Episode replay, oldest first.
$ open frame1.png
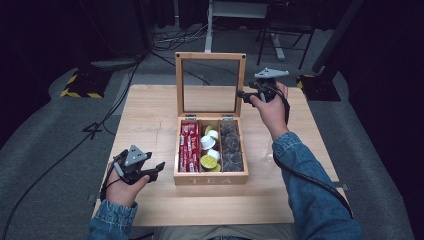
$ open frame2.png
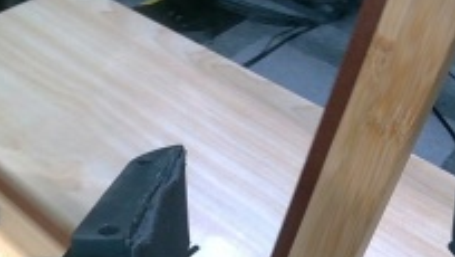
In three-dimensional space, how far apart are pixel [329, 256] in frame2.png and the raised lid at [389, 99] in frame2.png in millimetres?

~48 mm

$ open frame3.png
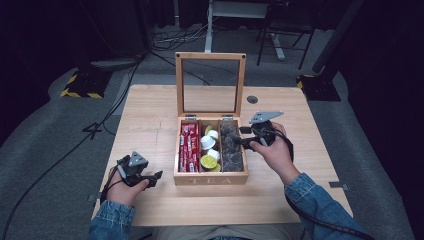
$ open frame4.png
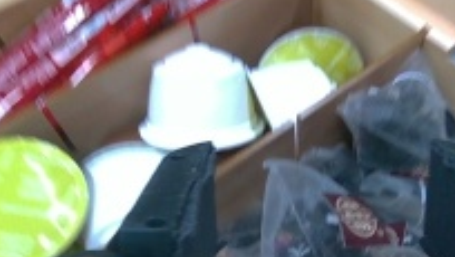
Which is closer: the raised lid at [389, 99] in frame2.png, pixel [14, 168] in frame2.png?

the raised lid at [389, 99] in frame2.png

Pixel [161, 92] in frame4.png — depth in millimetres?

~196 mm

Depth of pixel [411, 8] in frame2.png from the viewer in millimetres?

~109 mm

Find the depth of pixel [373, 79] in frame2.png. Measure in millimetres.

~116 mm

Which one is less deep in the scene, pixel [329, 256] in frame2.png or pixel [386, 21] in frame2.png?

pixel [386, 21] in frame2.png

